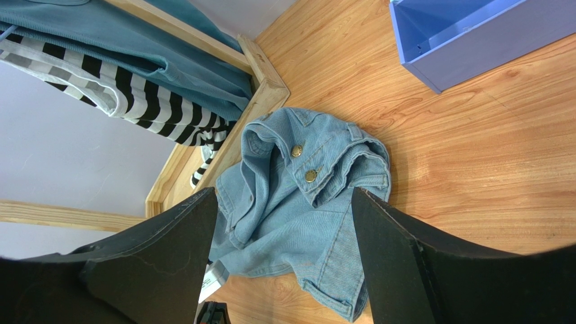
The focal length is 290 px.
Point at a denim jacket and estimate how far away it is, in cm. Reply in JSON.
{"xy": [285, 233], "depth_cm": 37.5}
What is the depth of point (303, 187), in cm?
37.1
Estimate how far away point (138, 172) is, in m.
0.879
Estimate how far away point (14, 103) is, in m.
0.714
